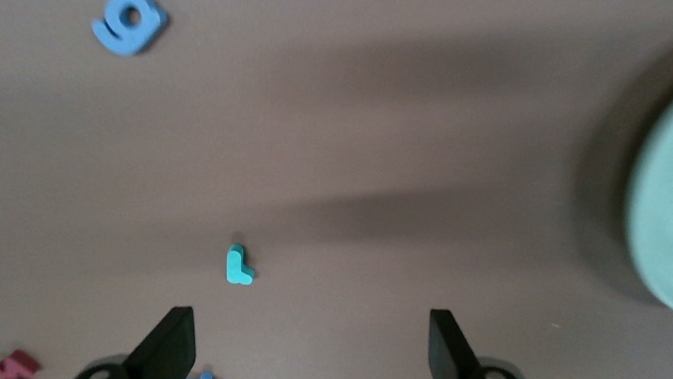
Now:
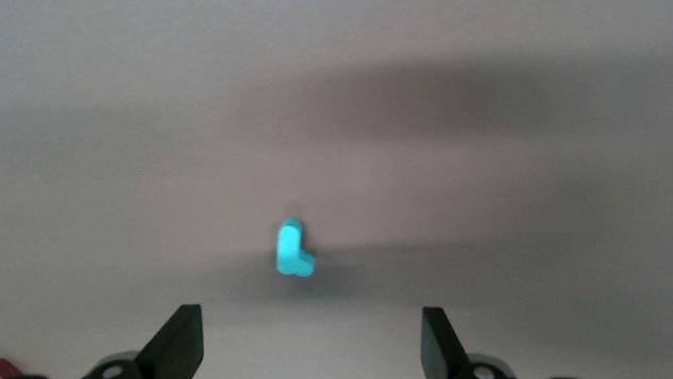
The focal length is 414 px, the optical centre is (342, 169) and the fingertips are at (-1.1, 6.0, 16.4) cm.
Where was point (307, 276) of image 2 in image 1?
[248, 284]
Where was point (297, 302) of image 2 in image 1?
[243, 301]
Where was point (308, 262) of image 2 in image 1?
[249, 274]
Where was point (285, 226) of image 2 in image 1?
[231, 250]
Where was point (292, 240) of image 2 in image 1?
[237, 260]
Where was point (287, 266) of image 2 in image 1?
[233, 277]
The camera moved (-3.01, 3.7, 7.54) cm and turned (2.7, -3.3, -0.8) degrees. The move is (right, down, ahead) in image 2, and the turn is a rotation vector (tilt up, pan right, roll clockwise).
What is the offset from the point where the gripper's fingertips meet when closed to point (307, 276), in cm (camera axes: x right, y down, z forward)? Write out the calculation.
Same point in image 1: (248, 284)
Lens distortion: small
Corrected for the turn = (248, 284) rotated by (-2.7, 3.3, 0.8) degrees = (270, 303)
Disparity in x = 270 − 307 = -37 px
Pixels from centre = 270 − 342 = -72 px
Depth = (focal length × move right − pixels from centre × move ahead) / disparity = (414 × (-3.01) − (-72) × 7.54) / (-37) = (-1246.14 − (-542.88)) / (-37) = -703.26 / (-37) = 19.0 cm
Right of the camera = (x − centre x) × depth / focal length = (307 − 342) × 19.0 / 414 = -1.6 cm
Down from the camera = (y − centre y) × depth / focal length = (276 − 169) × 19.0 / 414 = 4.9 cm
From the fingertips = (right, down, depth) − fingertips = (-1.6, 4.9, 19.0) − (-1.1, 6.0, 16.4) = (-0.5, -1.1, 2.6) cm
If I closed now, would that point be between the fingertips? no
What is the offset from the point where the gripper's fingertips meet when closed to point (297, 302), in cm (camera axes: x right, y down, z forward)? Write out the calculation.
Same point in image 1: (243, 301)
Lens distortion: small
Corrected for the turn = (243, 301) rotated by (-2.7, 3.3, 0.8) degrees = (265, 320)
Disparity in x = 265 − 297 = -32 px
Pixels from centre = 265 − 342 = -77 px
Depth = (focal length × move right − pixels from centre × move ahead) / disparity = (414 × (-3.01) − (-77) × 7.54) / (-32) = (-1246.14 − (-580.58)) / (-32) = -665.56 / (-32) = 20.8 cm
Right of the camera = (x − centre x) × depth / focal length = (297 − 342) × 20.8 / 414 = -2.3 cm
Down from the camera = (y − centre y) × depth / focal length = (302 − 169) × 20.8 / 414 = 6.7 cm
From the fingertips = (right, down, depth) − fingertips = (-2.3, 6.7, 20.8) − (-1.1, 6.0, 16.4) = (-1.2, 0.7, 4.4) cm
If I closed now, would that point be between the fingertips? no
